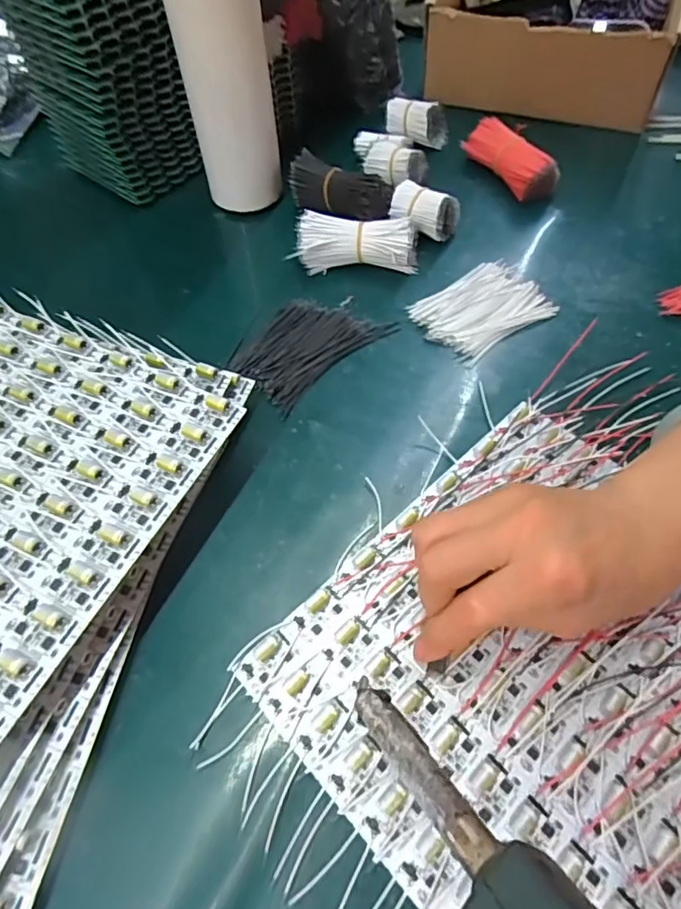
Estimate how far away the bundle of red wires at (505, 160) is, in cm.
48.3
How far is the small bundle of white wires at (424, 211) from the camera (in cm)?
45.0
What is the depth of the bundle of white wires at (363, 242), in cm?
43.5
